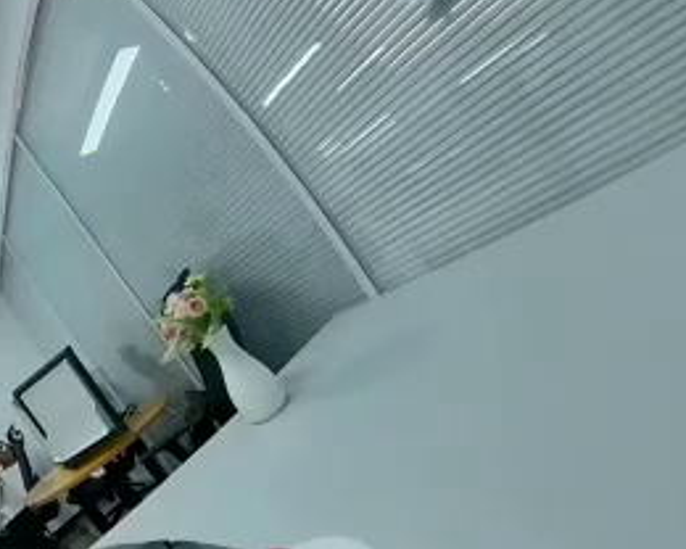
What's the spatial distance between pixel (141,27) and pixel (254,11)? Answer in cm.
44.3
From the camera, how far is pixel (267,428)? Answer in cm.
71.1
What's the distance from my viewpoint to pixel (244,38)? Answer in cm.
103.6
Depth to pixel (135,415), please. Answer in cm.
185.6
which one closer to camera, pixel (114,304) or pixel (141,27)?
pixel (141,27)
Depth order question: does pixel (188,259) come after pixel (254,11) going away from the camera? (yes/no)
yes
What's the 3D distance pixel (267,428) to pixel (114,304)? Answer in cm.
163.0
